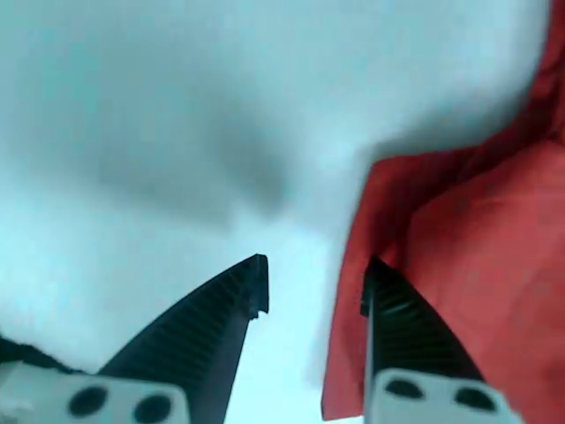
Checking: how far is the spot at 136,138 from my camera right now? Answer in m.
0.120 meters

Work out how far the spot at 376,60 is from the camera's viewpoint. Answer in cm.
11.0 centimeters

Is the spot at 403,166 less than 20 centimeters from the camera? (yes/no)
yes

